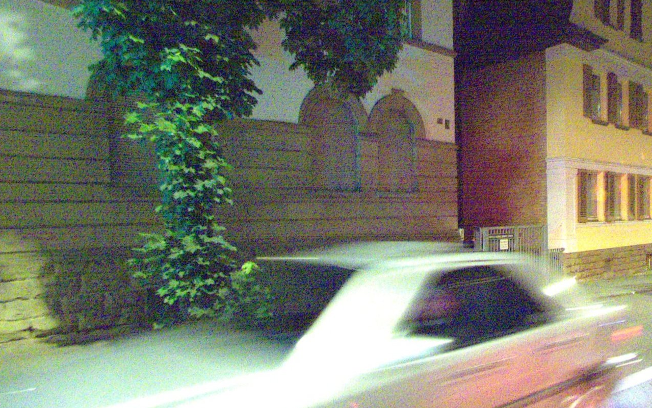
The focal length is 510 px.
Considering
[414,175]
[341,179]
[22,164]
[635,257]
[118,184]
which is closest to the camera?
[22,164]

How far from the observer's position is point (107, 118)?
7.42 metres

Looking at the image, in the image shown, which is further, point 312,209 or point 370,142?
point 370,142

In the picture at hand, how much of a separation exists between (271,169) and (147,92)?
3.87 meters

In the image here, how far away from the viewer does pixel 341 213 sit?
9.44 metres

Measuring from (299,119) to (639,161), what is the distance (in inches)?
536

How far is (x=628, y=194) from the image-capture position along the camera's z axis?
16.3 meters

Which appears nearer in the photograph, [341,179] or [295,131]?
[295,131]

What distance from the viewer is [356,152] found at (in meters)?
9.81

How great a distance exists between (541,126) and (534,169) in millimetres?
1220

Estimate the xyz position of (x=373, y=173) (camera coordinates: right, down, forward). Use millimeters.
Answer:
(939, -573, 9887)

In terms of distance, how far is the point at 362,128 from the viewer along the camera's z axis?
976 cm

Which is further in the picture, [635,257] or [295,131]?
[635,257]

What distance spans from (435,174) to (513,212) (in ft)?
19.5

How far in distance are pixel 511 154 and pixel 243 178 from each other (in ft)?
33.7

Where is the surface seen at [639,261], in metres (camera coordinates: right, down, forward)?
(10.88, 1.90, 16.51)

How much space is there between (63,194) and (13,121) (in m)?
0.98

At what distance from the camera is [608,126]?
15.5m

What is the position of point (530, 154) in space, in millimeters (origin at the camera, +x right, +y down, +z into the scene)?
(6289, -1471, 15047)

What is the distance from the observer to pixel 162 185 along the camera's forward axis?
4776mm

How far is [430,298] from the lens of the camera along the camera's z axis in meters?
4.48

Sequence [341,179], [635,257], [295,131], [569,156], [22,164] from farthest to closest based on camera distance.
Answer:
[635,257]
[569,156]
[341,179]
[295,131]
[22,164]

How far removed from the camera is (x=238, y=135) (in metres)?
8.31
